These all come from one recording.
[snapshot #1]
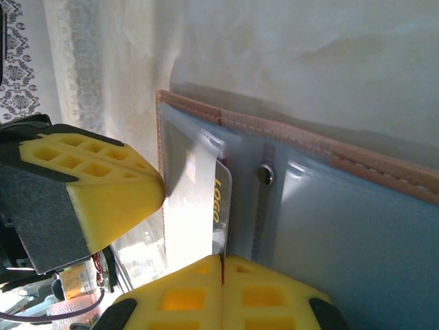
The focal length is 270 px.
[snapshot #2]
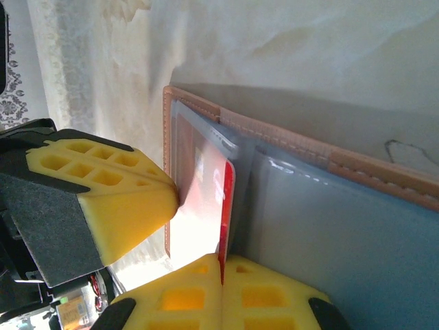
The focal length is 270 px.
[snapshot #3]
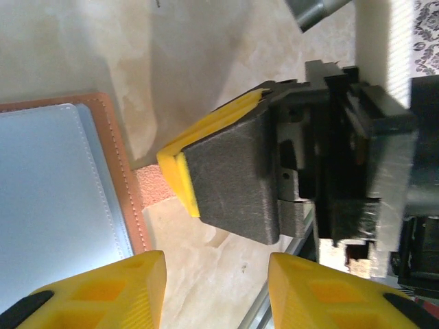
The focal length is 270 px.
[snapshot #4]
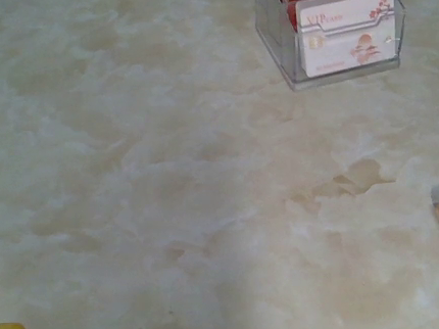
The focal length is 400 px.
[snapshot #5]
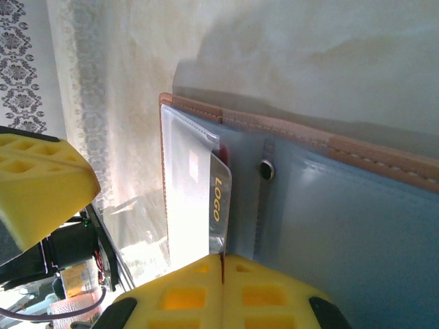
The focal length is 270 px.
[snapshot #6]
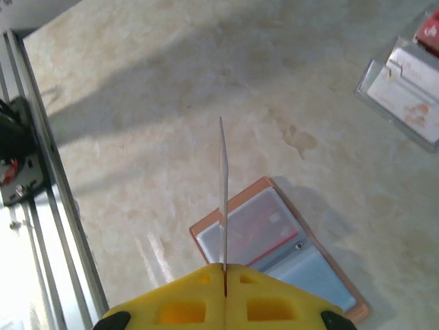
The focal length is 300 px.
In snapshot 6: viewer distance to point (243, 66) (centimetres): 40.6
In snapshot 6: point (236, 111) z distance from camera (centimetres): 37.9
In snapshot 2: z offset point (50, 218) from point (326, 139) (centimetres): 3.0
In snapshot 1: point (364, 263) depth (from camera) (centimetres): 6.5
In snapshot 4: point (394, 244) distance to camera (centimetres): 26.5
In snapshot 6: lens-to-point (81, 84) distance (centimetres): 48.6
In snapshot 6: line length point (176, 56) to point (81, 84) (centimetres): 16.7
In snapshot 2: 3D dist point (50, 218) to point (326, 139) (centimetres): 10.3
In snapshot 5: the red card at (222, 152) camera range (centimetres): 9.3
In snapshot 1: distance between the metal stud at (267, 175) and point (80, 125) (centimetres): 39.1
